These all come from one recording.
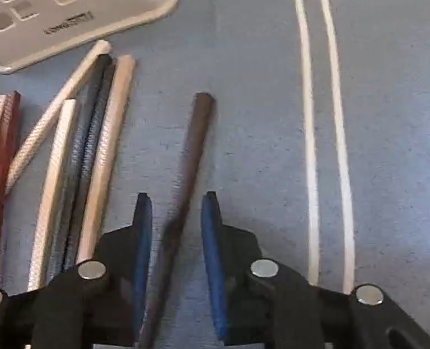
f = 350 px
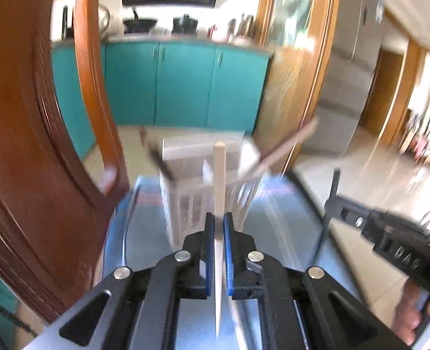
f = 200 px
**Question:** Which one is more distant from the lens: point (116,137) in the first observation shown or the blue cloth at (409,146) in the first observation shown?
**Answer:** Point (116,137) in the first observation shown is more distant.

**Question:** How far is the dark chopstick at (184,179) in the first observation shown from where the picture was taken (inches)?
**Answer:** About 5.6 in from the camera.

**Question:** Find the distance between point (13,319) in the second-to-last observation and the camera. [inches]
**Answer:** Roughly 2.7 in.

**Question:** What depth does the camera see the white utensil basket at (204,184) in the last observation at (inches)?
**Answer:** 9.7 in.

